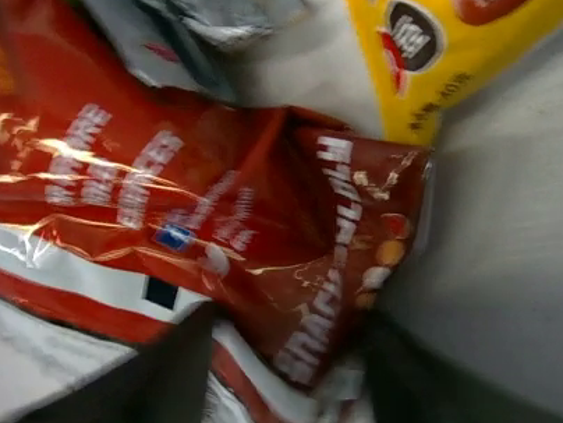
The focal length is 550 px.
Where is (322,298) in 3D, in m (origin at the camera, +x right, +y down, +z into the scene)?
(0.009, 0.020, 0.123)

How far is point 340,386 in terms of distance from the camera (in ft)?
0.47

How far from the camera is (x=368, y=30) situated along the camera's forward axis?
0.11 metres

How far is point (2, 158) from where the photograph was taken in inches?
5.06

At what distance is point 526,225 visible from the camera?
0.11 meters

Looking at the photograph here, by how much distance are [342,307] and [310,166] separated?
3.2 cm

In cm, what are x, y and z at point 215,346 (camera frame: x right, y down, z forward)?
(-1.7, 3.4, 13.7)

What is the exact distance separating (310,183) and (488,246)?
0.139 ft

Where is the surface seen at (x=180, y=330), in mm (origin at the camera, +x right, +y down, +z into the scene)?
(-22, 26, 118)

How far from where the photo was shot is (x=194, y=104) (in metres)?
0.13

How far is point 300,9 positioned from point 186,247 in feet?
0.20

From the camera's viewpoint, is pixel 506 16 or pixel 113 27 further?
pixel 113 27

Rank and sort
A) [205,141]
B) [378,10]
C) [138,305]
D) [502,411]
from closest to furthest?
[502,411] → [378,10] → [205,141] → [138,305]

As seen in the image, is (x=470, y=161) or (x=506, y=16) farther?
(x=470, y=161)

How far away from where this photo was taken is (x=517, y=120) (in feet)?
0.36

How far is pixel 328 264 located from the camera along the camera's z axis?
4.76 inches

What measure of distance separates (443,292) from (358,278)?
0.03 meters

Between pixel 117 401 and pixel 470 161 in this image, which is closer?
pixel 117 401

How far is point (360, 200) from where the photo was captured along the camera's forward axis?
0.12m

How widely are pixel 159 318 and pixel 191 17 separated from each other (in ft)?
0.26

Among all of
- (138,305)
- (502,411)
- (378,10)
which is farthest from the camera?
(138,305)

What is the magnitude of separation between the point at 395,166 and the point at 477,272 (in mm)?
36

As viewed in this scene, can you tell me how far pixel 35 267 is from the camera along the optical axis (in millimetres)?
151
